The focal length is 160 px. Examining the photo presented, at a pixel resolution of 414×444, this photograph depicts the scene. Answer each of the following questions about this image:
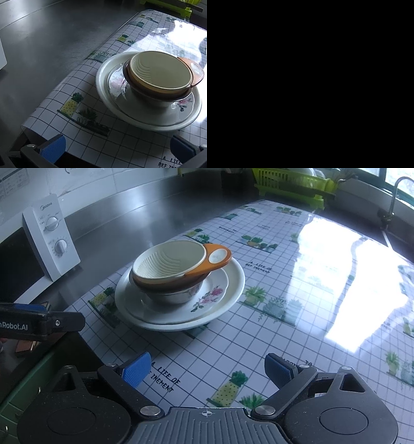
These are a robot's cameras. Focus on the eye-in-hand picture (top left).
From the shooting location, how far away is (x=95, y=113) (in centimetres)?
29.9

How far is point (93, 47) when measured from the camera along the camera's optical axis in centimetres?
50.7

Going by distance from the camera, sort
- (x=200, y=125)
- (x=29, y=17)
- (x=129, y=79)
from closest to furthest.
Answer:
(x=129, y=79), (x=200, y=125), (x=29, y=17)

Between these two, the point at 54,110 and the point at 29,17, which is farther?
the point at 29,17

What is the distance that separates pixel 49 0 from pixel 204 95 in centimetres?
94.6

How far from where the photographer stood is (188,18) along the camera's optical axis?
0.925 m

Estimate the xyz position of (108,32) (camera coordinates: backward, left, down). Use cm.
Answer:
(-60.1, -1.6, -20.1)

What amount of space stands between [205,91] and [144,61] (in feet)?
0.723

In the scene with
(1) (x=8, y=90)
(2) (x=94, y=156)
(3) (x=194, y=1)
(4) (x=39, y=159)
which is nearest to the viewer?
(4) (x=39, y=159)

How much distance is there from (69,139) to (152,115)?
0.146m

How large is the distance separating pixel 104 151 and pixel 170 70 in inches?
7.58

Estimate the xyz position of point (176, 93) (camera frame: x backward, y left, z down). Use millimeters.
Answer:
(-233, -114, 13)

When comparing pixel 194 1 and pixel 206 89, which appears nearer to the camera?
pixel 206 89

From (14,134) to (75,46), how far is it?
0.331 meters

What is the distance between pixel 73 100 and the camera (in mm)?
305

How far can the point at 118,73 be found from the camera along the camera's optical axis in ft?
1.127

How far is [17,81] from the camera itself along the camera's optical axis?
1.228 ft

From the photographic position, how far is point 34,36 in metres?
0.557

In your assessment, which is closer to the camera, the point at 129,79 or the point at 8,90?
the point at 129,79

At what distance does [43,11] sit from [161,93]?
2.681 ft

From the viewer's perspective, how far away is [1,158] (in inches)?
2.78

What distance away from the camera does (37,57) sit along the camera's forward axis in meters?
0.454

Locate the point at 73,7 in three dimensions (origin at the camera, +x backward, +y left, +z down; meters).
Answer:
(-0.832, 0.178, -0.434)
